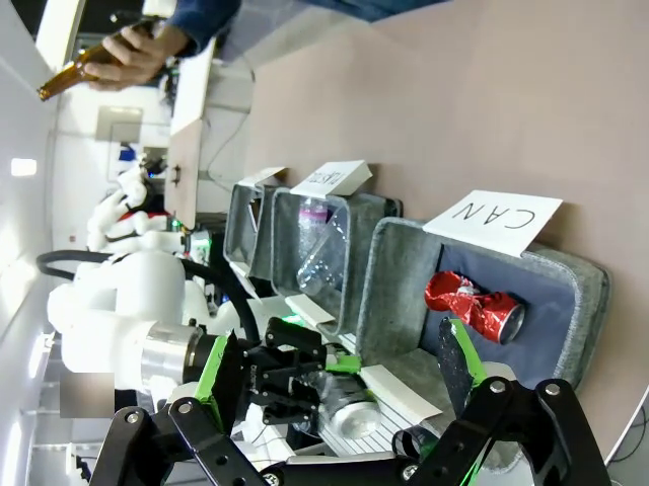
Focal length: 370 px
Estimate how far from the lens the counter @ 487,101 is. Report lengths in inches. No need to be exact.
16

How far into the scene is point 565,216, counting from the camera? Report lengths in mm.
321

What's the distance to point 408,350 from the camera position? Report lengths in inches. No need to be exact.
20

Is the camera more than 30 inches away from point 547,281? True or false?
false

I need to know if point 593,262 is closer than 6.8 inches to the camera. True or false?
false

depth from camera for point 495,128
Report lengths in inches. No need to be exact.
16

